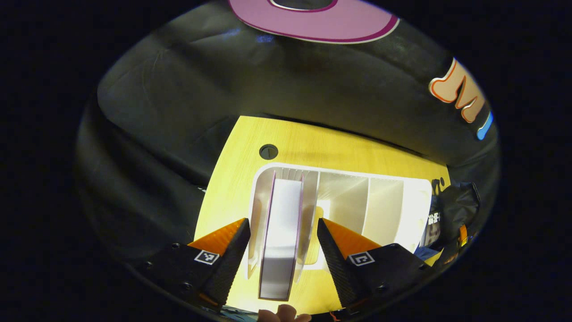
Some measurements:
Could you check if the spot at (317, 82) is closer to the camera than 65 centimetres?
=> Yep.
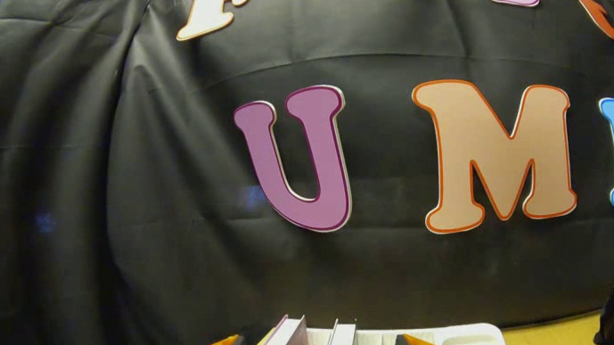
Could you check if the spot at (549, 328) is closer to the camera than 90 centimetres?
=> Yep.
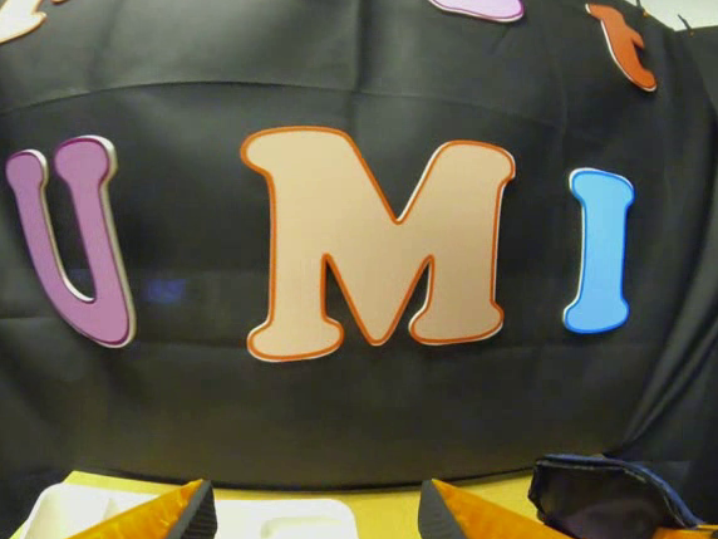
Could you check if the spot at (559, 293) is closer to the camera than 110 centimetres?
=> Yep.
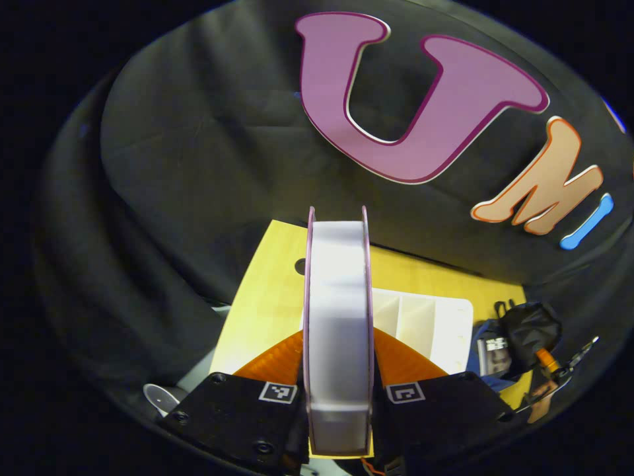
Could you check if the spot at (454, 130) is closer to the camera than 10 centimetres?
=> Nope.
